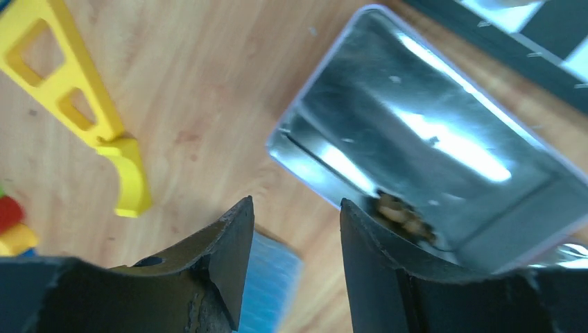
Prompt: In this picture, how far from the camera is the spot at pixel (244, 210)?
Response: 0.12 m

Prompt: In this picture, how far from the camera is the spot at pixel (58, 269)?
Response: 0.03 m

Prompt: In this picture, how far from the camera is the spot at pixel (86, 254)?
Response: 0.38 m

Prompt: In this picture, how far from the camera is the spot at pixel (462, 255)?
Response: 0.26 m

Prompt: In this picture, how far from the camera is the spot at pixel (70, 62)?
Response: 0.25 m

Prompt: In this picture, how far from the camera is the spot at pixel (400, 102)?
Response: 0.22 m

